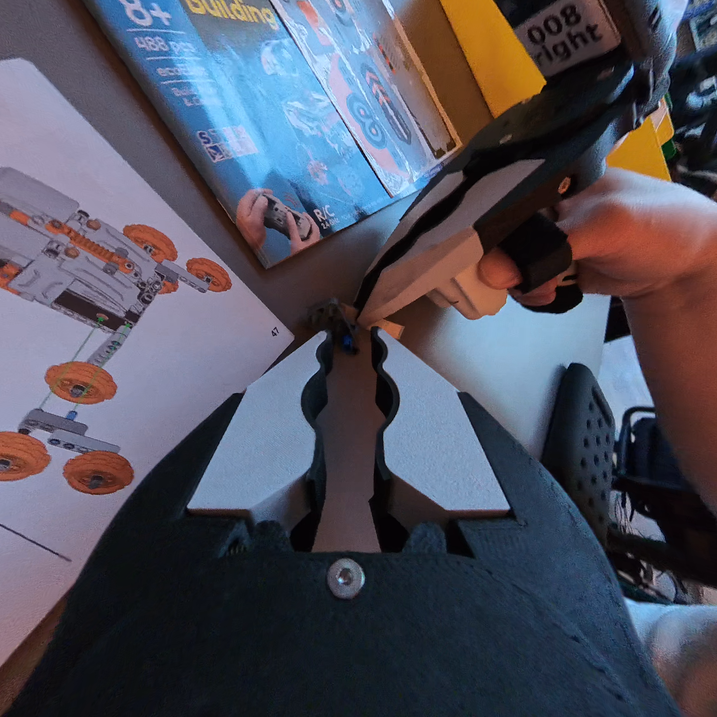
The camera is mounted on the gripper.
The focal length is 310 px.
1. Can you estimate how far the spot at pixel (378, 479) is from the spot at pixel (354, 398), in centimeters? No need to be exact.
Best guess: 9 cm.
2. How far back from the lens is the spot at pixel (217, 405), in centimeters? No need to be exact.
It's 12 cm away.
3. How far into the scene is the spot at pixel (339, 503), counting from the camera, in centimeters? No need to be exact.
It's 14 cm away.
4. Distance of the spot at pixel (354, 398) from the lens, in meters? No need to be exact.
That's 0.16 m.
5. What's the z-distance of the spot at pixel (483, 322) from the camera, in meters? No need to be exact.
0.25 m from the camera.
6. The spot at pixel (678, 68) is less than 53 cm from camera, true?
Nope
